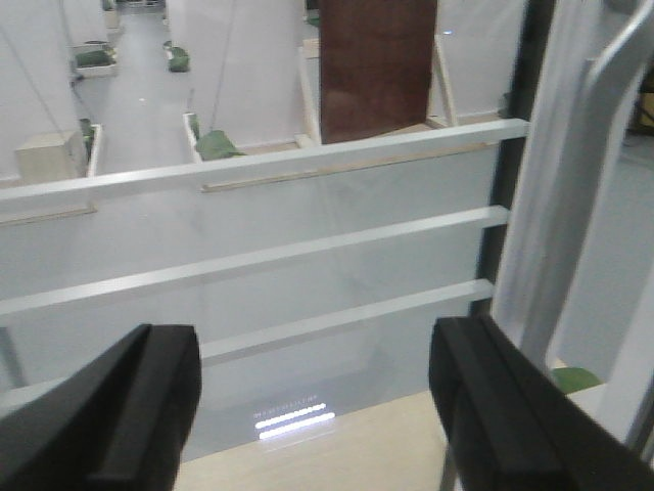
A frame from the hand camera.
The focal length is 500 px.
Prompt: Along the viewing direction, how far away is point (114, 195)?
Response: 347 mm.

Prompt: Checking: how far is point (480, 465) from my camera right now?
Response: 87 mm.

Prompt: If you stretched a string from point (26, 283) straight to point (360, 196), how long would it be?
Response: 212 mm.

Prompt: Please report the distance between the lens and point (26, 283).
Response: 300 mm.

